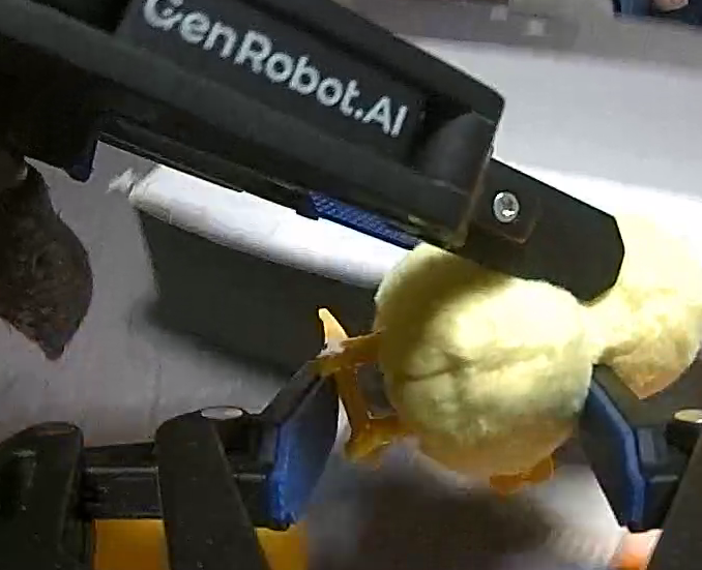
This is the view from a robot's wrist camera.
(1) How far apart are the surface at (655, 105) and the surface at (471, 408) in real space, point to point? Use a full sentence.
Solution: A string stretched from the surface at (655, 105) to the surface at (471, 408) would measure 28.8 cm.
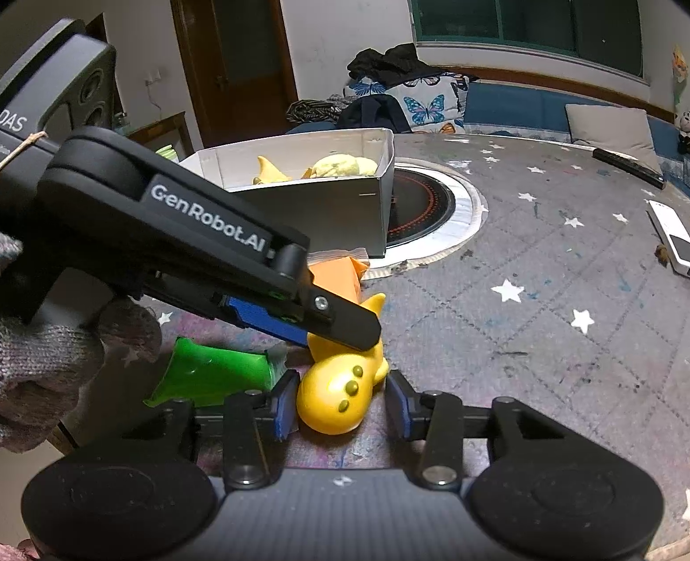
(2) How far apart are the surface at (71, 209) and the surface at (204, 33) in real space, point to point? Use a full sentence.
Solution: A string stretched from the surface at (71, 209) to the surface at (204, 33) would measure 279.4 cm.
